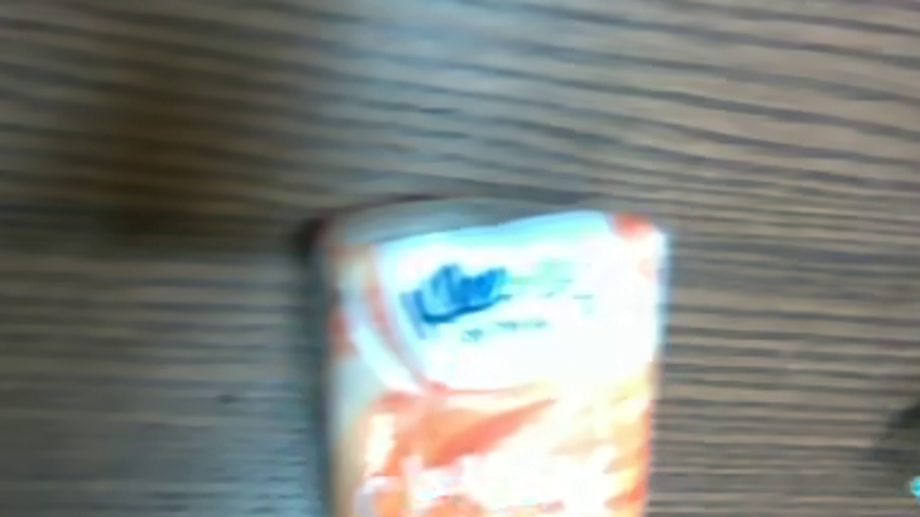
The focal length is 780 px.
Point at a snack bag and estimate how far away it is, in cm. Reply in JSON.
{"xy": [497, 295], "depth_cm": 12.8}
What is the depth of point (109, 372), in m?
0.14
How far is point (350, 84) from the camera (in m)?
0.13
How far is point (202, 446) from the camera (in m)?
0.14
